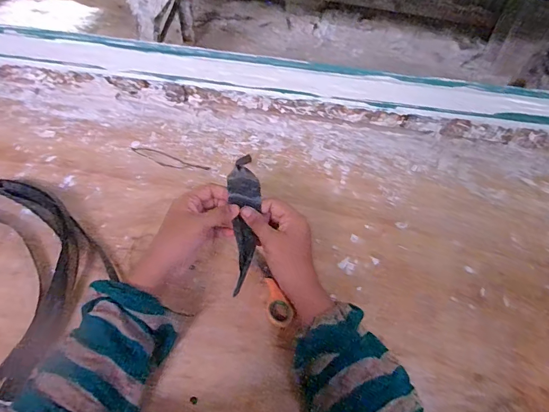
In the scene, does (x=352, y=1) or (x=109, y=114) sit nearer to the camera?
(x=109, y=114)

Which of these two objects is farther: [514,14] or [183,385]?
[514,14]

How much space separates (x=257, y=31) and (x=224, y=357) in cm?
238.5

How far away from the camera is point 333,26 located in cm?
238.5

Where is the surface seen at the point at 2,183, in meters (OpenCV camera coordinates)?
(-0.379, -0.031, 0.533)

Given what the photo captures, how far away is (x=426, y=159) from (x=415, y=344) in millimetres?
310

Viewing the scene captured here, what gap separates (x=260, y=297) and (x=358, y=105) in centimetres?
36.6

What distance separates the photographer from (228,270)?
49.3cm

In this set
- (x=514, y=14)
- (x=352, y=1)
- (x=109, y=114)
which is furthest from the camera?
(x=352, y=1)

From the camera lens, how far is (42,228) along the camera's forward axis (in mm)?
510

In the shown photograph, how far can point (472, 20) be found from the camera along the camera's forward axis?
2236 millimetres

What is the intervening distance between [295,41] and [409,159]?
1964mm

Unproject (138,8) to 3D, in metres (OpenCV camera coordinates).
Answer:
(-0.518, -0.747, 1.451)

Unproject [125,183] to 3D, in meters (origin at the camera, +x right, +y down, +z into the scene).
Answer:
(-0.222, -0.033, 0.572)

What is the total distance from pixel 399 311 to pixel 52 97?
0.658 meters

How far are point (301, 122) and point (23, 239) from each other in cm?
45.6

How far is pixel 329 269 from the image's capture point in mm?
508

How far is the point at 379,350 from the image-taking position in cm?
42.6

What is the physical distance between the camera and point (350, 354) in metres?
0.388

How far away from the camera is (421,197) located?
602 millimetres

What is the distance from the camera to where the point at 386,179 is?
24.07 inches

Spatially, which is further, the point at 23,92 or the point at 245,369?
the point at 23,92

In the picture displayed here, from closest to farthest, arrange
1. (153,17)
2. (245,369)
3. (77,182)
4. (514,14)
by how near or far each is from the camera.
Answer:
(245,369)
(77,182)
(153,17)
(514,14)
